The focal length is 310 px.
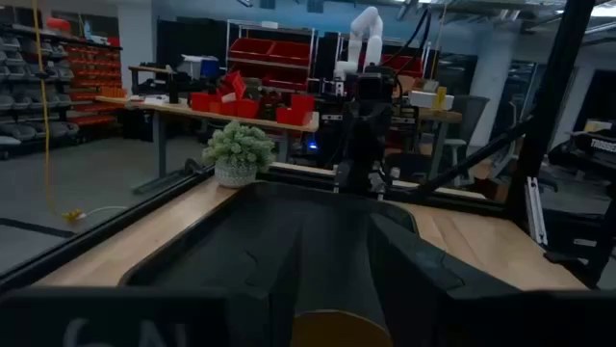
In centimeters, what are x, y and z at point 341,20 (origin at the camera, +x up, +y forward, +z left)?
(218.6, 435.4, -43.3)

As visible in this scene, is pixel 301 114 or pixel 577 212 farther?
pixel 301 114

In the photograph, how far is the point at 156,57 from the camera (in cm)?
453.4

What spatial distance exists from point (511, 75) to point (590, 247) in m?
4.861

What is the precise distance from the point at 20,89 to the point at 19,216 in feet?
6.509

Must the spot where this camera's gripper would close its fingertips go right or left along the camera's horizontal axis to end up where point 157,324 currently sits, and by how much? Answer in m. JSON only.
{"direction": "left", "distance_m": 0.028}

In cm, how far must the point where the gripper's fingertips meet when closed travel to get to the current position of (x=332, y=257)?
38.1

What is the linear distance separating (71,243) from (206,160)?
30.9 centimetres

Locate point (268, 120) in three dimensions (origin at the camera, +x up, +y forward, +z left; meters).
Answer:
(0.365, 2.047, 0.277)

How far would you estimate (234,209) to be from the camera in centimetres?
59.4

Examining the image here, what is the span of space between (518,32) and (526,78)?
0.671 metres

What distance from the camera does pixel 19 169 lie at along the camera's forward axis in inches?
112.56

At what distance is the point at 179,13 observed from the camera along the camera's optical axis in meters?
4.510

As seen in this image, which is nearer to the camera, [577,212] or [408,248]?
[408,248]

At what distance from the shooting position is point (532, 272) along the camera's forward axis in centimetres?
50.3

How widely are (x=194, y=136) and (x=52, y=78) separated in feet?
5.446

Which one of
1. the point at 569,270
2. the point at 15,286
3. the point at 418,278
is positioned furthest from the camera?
the point at 569,270

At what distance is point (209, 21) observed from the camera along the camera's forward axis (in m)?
4.372

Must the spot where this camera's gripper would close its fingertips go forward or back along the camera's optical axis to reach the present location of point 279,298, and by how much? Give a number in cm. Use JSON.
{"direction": "back", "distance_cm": 4.5}

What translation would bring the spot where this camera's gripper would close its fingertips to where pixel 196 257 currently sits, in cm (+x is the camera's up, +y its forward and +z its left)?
(-9.4, 32.5, 16.9)

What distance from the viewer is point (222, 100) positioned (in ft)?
6.882

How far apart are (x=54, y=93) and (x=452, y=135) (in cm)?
430.6

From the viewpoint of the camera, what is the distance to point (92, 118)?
13.055 ft

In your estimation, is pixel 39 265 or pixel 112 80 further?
pixel 112 80

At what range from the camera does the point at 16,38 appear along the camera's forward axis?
3.233 meters

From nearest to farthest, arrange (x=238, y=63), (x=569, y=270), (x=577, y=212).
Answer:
(x=569, y=270), (x=577, y=212), (x=238, y=63)

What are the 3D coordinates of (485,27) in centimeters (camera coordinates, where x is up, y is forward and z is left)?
(217.2, 449.7, -255.4)
